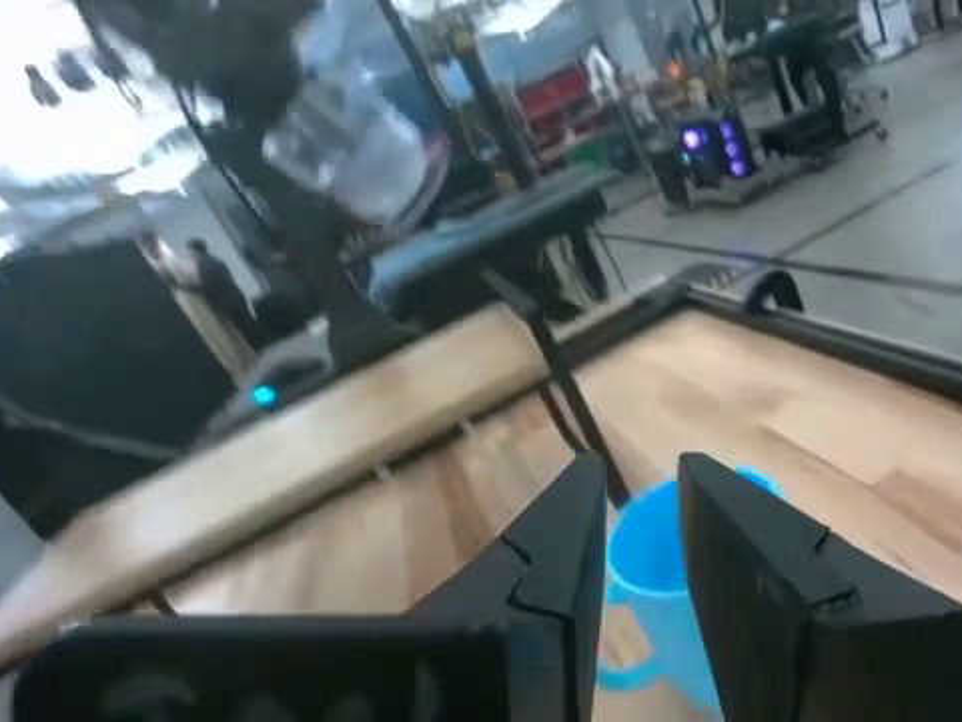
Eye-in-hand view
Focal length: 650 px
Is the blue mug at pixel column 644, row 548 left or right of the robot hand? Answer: right
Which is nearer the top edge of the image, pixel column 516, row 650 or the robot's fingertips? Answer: the robot's fingertips
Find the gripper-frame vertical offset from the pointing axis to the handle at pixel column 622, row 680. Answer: 22.0 centimeters down
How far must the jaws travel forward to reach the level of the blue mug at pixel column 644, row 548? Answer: about 17.3 centimeters
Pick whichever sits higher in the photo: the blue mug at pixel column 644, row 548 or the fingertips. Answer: the fingertips
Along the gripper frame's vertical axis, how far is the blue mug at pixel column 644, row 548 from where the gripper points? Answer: 14.3 centimeters down
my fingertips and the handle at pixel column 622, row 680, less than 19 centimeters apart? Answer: no
